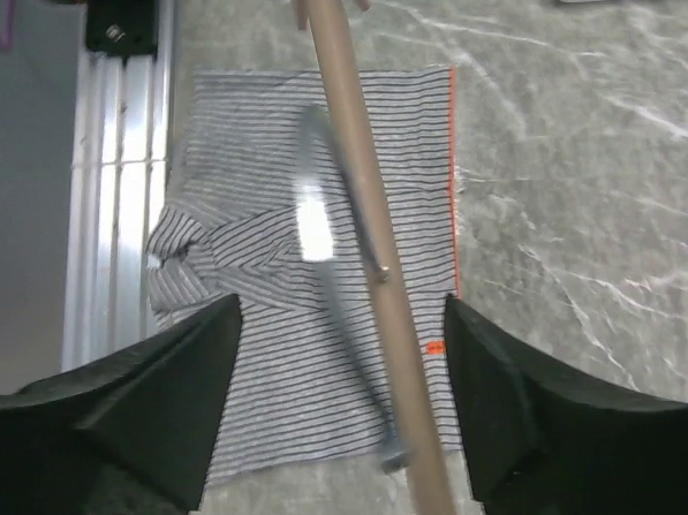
Operator: If I'm looking through this camera, how far away is the blurred silver hook at pixel (x=339, y=319)?
(a) 22 in
(b) 45 in
(c) 31 in
(d) 15 in
Robot: (d)
Operator: the bar at pixel (x=373, y=229) further from lens than the spot at (x=498, y=361)
(a) No
(b) Yes
Robot: (b)
Operator: How much extra depth does the spot at (x=302, y=57) have over the spot at (x=372, y=263)?
(a) 11 in
(b) 7 in
(c) 4 in
(d) 3 in
Robot: (a)
